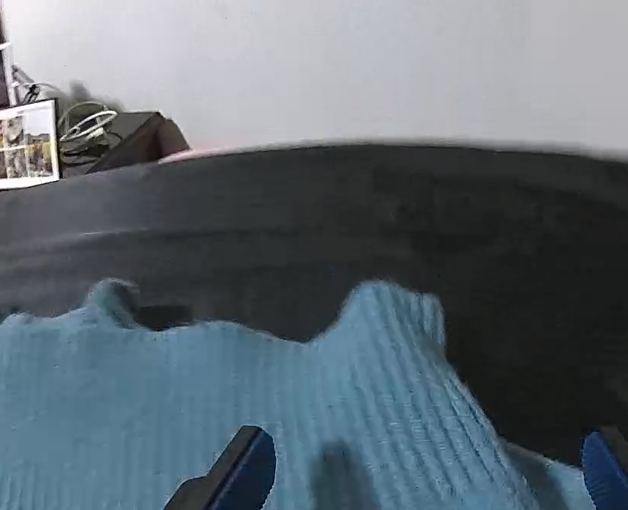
In this picture, how far from the camera is the surface at (393, 436)?
Answer:
The surface at (393, 436) sits about 13.6 centimeters away.
In this picture, how far from the camera is the surface at (513, 259)?
Answer:
The surface at (513, 259) sits about 21.8 centimeters away.
In this picture, how far from the camera is the surface at (130, 372)?
Answer:
The surface at (130, 372) sits about 17.9 centimeters away.
In this picture, how far from the camera is the surface at (391, 109)?
Answer:
The surface at (391, 109) sits about 74.9 centimeters away.
In this picture, how far from the camera is the surface at (250, 203)?
Answer:
The surface at (250, 203) sits about 26.8 centimeters away.
